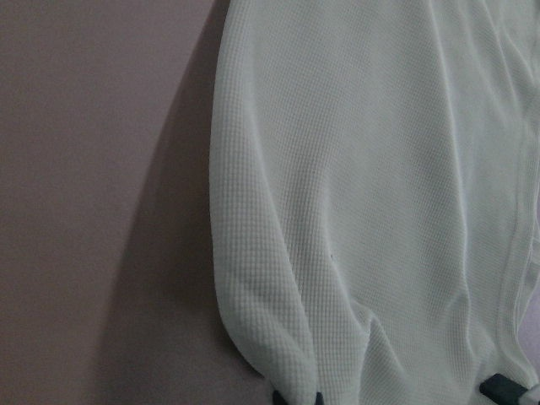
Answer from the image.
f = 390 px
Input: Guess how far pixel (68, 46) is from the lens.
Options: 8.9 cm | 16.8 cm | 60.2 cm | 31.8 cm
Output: 16.8 cm
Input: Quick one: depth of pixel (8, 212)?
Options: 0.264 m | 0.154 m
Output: 0.154 m
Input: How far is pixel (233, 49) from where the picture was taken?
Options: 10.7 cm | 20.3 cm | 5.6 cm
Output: 20.3 cm
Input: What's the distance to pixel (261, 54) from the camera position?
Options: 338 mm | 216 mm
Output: 216 mm
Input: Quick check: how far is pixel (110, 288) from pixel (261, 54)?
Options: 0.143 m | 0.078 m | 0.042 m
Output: 0.143 m
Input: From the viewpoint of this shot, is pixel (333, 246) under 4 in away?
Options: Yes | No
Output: No
